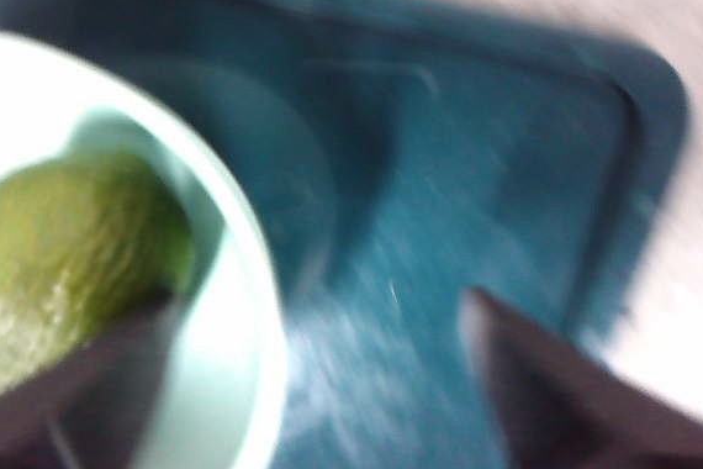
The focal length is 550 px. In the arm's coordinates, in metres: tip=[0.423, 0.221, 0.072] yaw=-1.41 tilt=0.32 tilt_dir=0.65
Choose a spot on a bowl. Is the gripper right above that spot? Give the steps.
Bowl: pixel (8, 99)
Spot straight below the gripper: (342, 268)
Gap right in the image ≈ -0.078 m
Gap up in the image ≈ 0.045 m
Image right, in the arm's axes = (cos(yaw), sin(yaw)) = (cos(-1.41), sin(-1.41)) = (0.160, -0.987)
Image up, in the arm's axes = (-sin(yaw), cos(yaw)) = (0.987, 0.160)
Move = gap right × image right + gap up × image up = -0.078 × (0.160, -0.987) + 0.045 × (0.987, 0.160) = (0.032, 0.084) m
Goal = tip + move = (0.423, 0.221) + (0.032, 0.084) = (0.455, 0.305) m
Length of the move = √(0.032² + 0.084²) = 0.090 m
Lined up (within 0.02 m)? 0.090 ≥ 0.02, so no
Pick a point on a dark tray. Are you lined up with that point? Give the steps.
Dark tray: pixel (421, 148)
Spot straight below the gripper: (342, 268)
Gap right in the image ≈ 0.021 m
Gap up in the image ≈ 0.034 m
Image right, in the arm's axes = (cos(yaw), sin(yaw)) = (cos(-1.41), sin(-1.41)) = (0.160, -0.987)
Image up, in the arm's axes = (-sin(yaw), cos(yaw)) = (0.987, 0.160)
Move = gap right × image right + gap up × image up = 0.021 × (0.160, -0.987) + 0.034 × (0.987, 0.160) = (0.037, -0.015) m
Goal = tip + move = (0.423, 0.221) + (0.037, -0.015) = (0.460, 0.206) m
Length of the move = √(0.037² + (-0.015)²) = 0.040 m
Lined up (within 0.02 m)? 0.040 ≥ 0.02, so no
